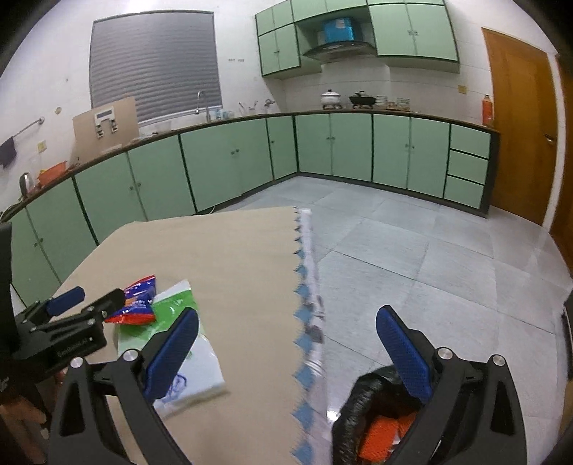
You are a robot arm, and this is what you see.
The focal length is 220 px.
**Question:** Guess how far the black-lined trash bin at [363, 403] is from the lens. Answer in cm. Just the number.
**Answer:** 28.2

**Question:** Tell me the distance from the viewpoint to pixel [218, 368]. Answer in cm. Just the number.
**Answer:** 17.2

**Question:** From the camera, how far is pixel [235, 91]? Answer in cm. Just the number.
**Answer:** 223.8

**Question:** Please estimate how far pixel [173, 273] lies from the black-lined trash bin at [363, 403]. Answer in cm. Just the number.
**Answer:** 39.3

